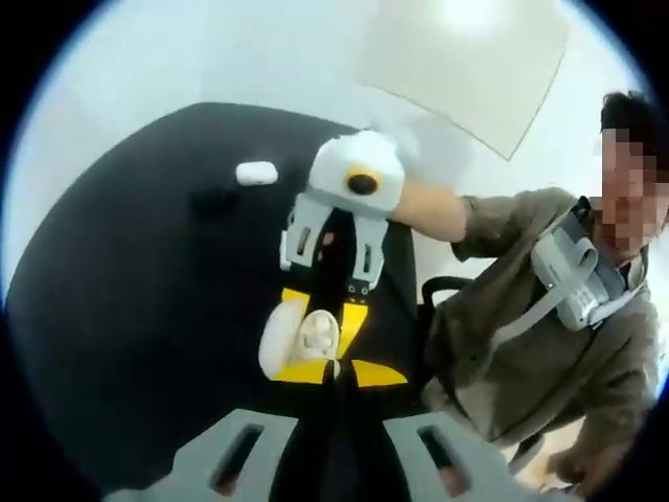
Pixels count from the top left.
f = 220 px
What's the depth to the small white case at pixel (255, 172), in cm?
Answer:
26.7 cm.
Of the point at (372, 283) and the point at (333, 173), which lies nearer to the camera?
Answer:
The point at (333, 173).
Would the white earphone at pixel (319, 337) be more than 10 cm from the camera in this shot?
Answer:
Yes.
